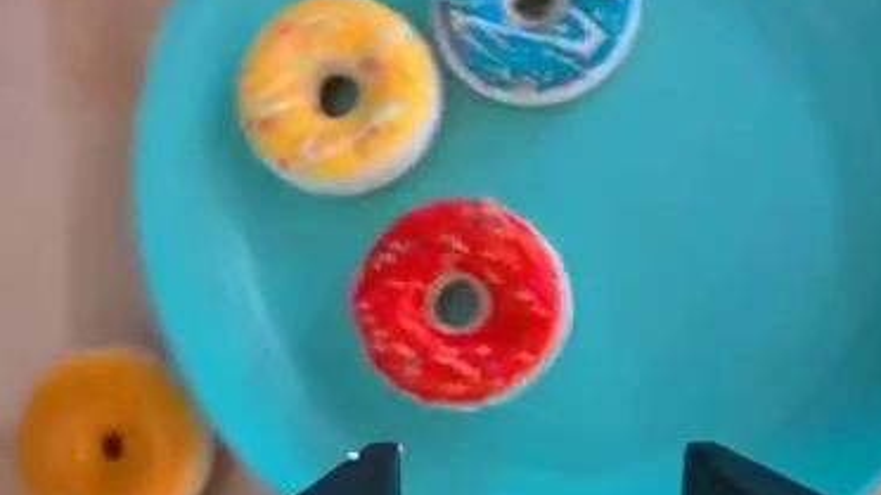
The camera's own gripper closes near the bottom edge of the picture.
From the wrist camera view, is the yellow donut seen at (x=342, y=93) on the gripper's left side?
Answer:
Yes.
Distance the end effector must still advance to draw level with the yellow donut seen at (x=342, y=93)? (in m) Reply in plain English.
Answer:
Along the tool axis, the yellow donut seen at (x=342, y=93) sits beyond the tool tip by 0.101 metres.
Need to align with the red donut seen at (x=458, y=306): what's my horizontal and vertical correction? (in m) Reply in plain English.
Answer:
The in-plane displacement between the gripper axis and the red donut seen at (x=458, y=306) amounts to 0.017 metres to the left and 0.002 metres up.
Find the distance between the blue-frosted donut seen at (x=538, y=8) and the camera. (in m) Reply in plain English.
Answer:
The blue-frosted donut seen at (x=538, y=8) lies at roughly 0.185 metres from the camera.
What forward advance puts the fingertips level with the red donut seen at (x=458, y=306)? (in m) Reply in plain English.
Answer:
The approach depth from the fingertips to the red donut seen at (x=458, y=306) is about 0.082 metres.
